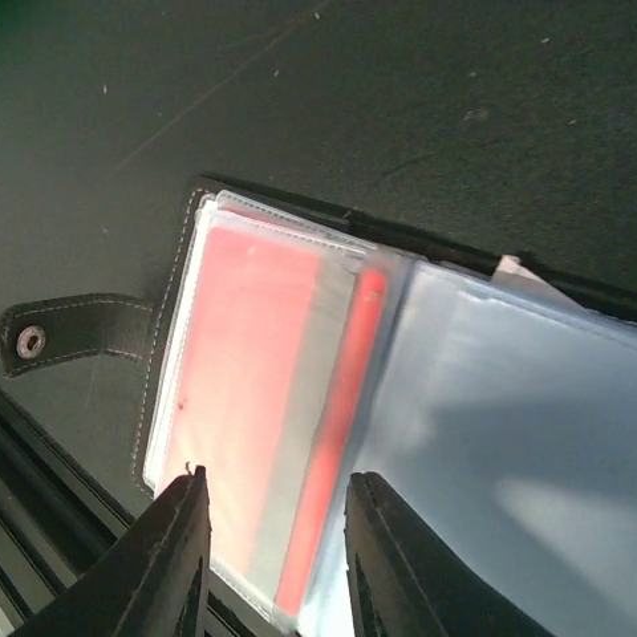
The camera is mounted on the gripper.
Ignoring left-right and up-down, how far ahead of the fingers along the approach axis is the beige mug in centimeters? I can't see the beige mug here.
